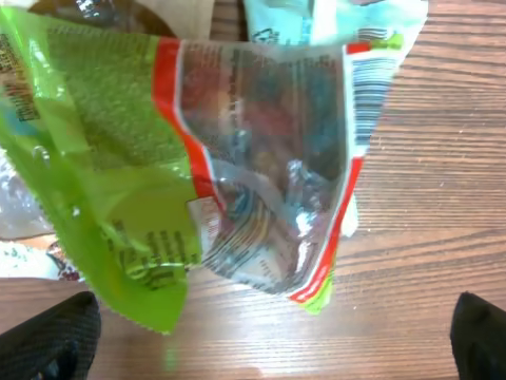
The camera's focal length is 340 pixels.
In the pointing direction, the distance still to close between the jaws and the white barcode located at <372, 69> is 6.7 cm.
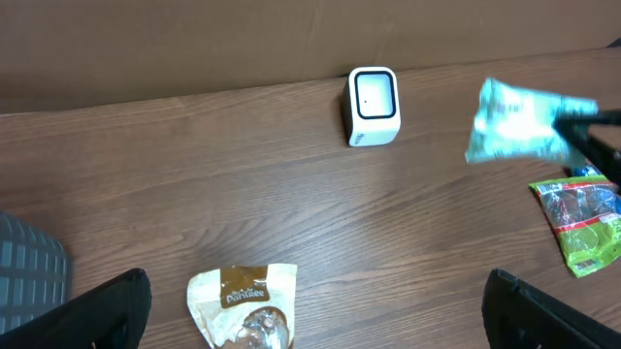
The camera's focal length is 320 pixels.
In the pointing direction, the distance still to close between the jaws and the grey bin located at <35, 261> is 20.7 cm.
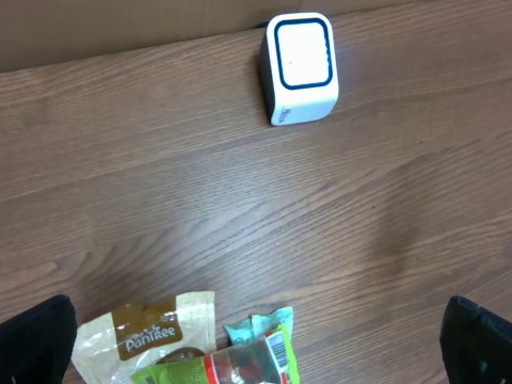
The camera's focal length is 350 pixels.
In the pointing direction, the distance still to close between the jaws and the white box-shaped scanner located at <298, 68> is 39.5 cm.
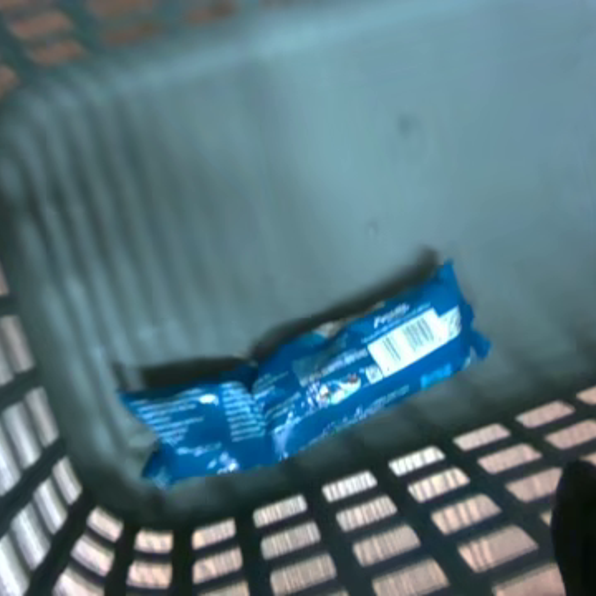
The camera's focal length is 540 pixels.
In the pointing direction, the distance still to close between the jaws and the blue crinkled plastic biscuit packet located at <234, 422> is 13.5 cm.
